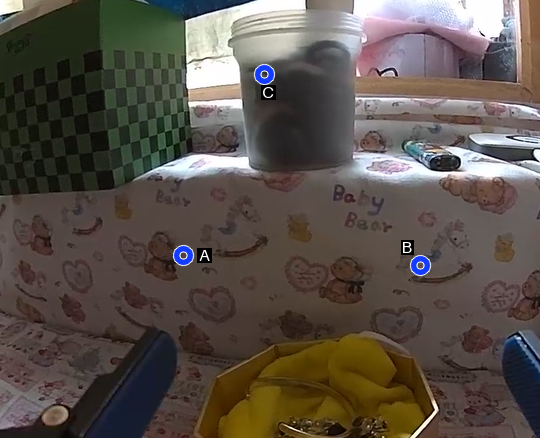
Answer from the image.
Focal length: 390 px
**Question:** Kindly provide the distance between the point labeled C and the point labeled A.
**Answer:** about 0.136 meters

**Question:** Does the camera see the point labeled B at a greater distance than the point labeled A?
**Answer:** nope

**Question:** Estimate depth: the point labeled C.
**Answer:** about 0.239 meters

